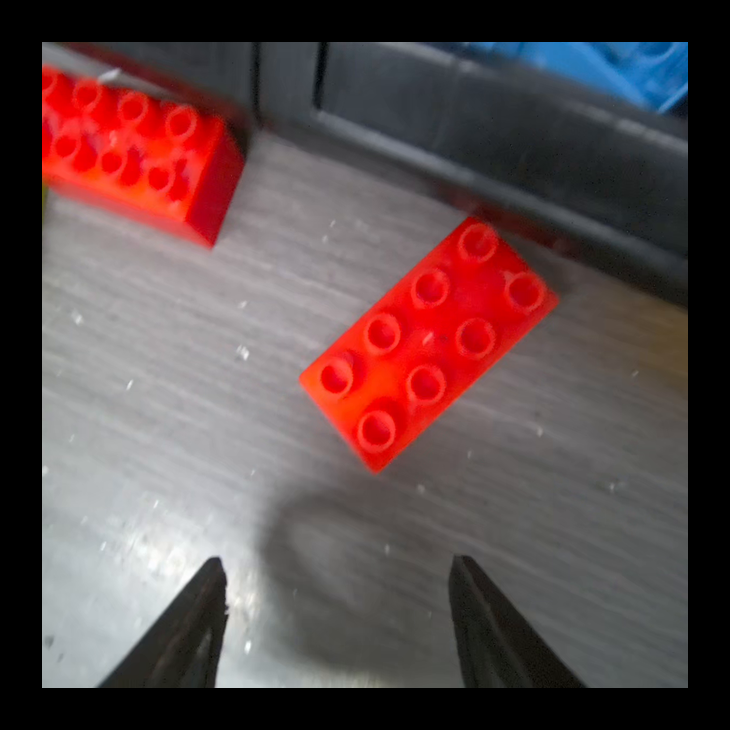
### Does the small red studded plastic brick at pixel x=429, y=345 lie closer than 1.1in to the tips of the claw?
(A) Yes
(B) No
B

